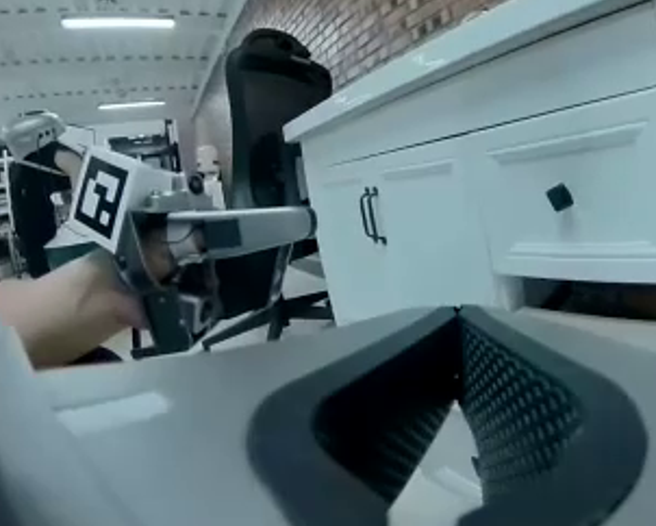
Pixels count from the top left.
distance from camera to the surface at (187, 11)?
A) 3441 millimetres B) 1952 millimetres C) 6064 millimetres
A)
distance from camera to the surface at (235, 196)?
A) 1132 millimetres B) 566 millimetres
A)
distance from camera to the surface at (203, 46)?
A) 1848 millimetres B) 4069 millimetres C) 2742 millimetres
B)
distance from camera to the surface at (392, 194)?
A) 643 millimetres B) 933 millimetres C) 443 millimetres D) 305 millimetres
A)
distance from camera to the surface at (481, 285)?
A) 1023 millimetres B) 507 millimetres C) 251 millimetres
B)
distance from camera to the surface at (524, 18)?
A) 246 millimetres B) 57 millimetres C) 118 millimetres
A)
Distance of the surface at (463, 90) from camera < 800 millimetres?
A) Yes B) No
A)
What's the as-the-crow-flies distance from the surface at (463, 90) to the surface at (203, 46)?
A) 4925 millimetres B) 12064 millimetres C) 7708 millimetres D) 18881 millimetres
A)
